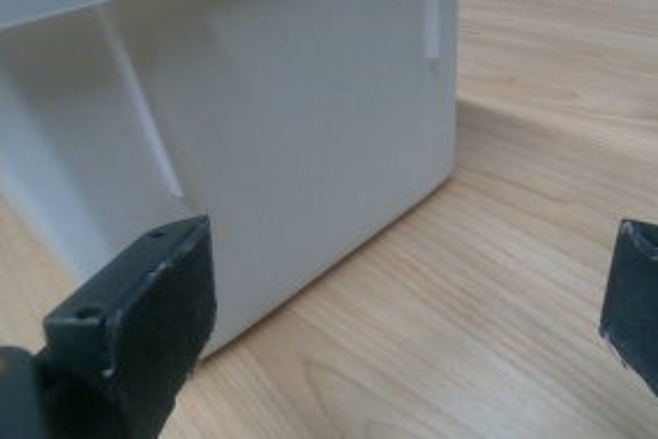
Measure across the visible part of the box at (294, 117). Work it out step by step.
Physical size ≈ 15.2 cm
Edges: (19, 209), (453, 65)
Size in the image = √((453 − 19)² + (209 − 65)²) = 457 px
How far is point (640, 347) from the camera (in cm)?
8.6
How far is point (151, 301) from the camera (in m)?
0.07
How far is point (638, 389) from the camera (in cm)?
14.6
